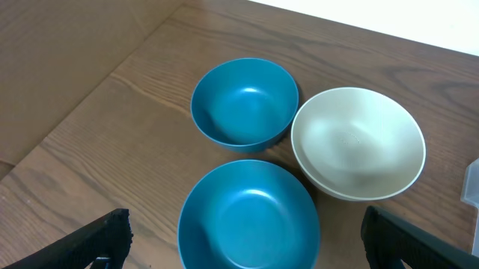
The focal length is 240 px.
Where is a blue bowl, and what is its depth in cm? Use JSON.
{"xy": [248, 223], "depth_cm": 34.1}
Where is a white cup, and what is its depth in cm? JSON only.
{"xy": [358, 142], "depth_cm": 38.6}
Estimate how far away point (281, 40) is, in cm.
52.2
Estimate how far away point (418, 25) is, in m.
0.454
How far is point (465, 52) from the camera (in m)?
0.447
